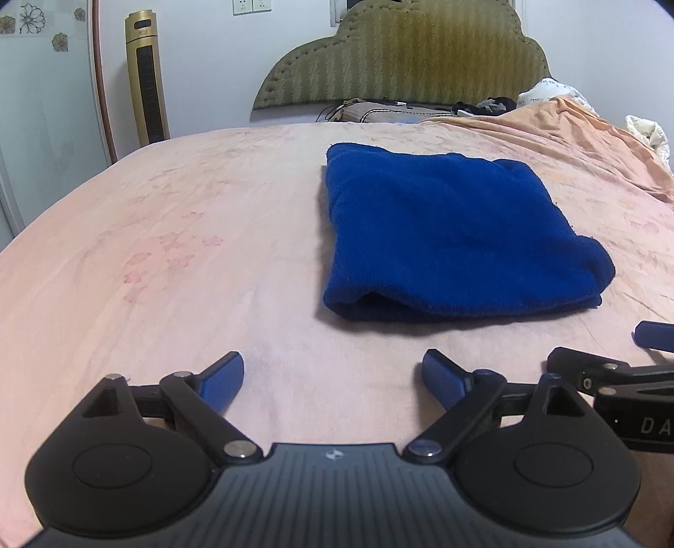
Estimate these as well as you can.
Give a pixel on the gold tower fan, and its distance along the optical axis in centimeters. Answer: (146,76), 88.4 cm
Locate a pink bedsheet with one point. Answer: (168,236)
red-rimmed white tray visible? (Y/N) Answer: N.
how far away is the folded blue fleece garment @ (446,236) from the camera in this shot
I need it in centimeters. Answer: Somewhere near 20.8 cm.
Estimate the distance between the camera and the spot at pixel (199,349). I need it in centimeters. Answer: About 15.9 cm.
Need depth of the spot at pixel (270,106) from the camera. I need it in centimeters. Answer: Estimated at 131.1 cm.
